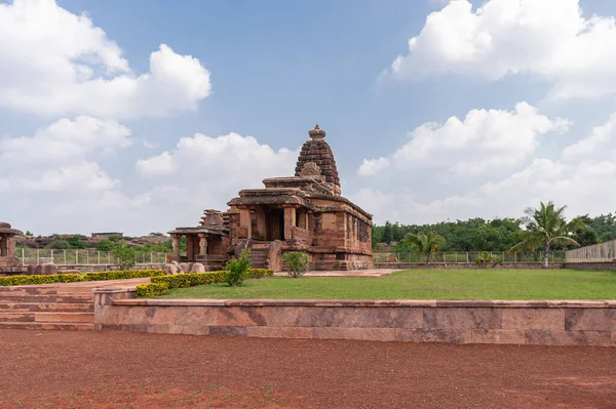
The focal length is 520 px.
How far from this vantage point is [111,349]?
29.0ft

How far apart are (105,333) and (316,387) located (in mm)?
5663

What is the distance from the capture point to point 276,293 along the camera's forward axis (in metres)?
11.9

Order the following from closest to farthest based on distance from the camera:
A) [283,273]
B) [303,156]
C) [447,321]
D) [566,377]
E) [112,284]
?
[566,377] < [447,321] < [112,284] < [283,273] < [303,156]

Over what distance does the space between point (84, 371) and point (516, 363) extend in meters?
6.21

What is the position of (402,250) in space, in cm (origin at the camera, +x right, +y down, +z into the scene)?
(1111, 541, 6131)

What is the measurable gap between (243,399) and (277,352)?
2.57 m

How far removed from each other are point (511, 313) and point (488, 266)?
35.0 metres

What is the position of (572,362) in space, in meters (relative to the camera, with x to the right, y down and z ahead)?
(3.90, 2.33, 7.72)

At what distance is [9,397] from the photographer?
613cm

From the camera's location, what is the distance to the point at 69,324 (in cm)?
1109

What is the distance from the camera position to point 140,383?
262 inches

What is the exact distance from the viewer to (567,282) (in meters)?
16.5

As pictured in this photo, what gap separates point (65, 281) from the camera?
58.0ft

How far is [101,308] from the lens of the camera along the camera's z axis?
35.2 feet

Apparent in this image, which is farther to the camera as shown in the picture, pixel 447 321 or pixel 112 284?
pixel 112 284

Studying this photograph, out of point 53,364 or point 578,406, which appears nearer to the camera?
point 578,406

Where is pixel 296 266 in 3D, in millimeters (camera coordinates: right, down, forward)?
(-428, 2234, 19000)

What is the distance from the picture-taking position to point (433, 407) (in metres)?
5.66

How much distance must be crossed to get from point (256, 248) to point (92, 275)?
7976 mm

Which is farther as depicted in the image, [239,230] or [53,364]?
[239,230]

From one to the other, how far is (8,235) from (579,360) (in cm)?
3441

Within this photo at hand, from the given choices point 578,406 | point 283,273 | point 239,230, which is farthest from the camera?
point 239,230
